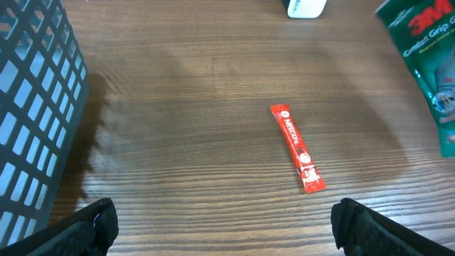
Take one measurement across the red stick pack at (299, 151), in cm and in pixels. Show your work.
Actual size ≈ 15.2 cm
Edges: (280, 105), (316, 190)
Apparent size = √((316 - 280)² + (190 - 105)²) = 92 px
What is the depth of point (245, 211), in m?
0.318
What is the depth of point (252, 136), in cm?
37.6
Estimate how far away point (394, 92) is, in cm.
46.6
